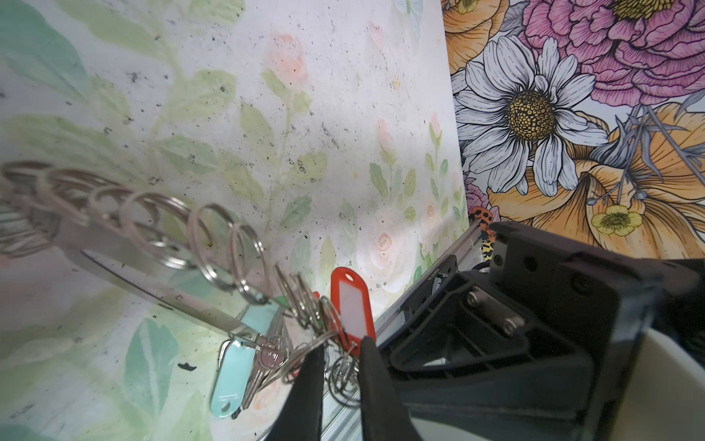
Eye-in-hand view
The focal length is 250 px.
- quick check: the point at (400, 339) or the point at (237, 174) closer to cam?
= point at (400, 339)
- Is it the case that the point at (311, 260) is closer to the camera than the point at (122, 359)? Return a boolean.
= False
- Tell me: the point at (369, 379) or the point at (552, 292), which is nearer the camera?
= point at (369, 379)
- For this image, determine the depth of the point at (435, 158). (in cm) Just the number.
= 46.4
